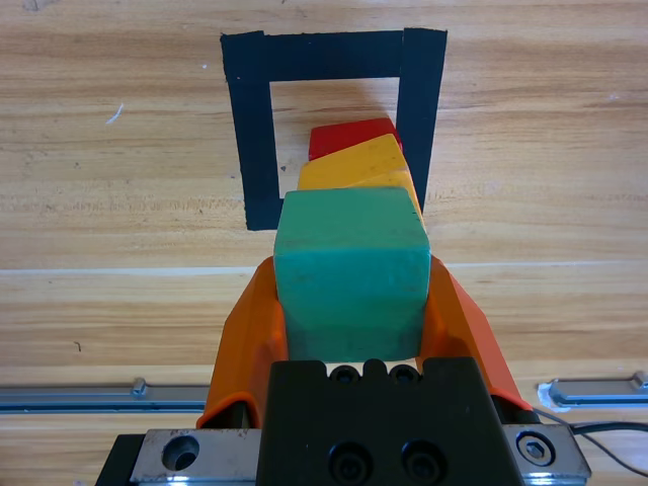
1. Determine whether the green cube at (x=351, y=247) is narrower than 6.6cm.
yes
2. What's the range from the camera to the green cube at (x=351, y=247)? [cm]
10.2cm
